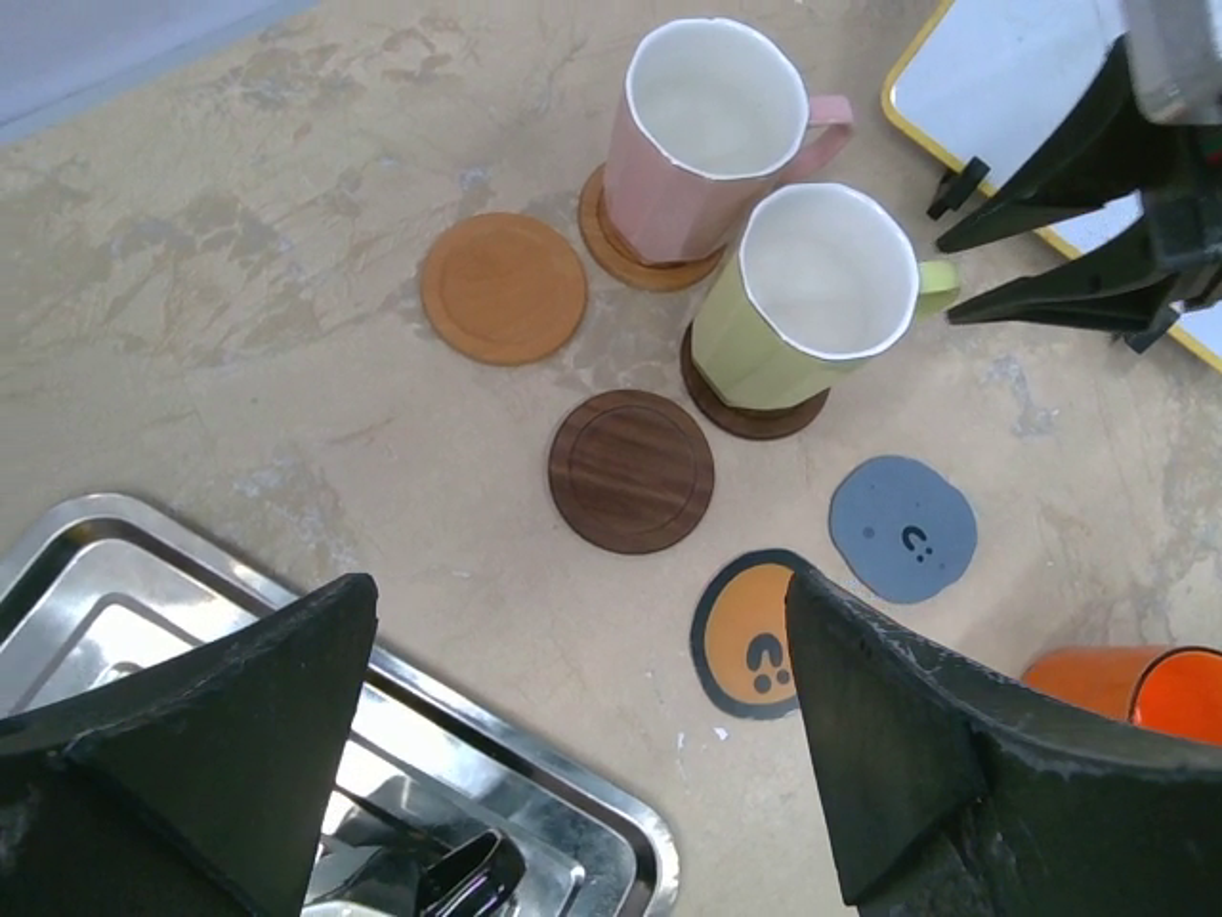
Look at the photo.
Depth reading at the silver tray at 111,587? approx. 34.9 cm
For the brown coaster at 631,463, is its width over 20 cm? no
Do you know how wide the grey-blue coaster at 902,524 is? approx. 8.4 cm
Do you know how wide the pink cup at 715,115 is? approx. 10.7 cm
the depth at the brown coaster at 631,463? approx. 40.0 cm
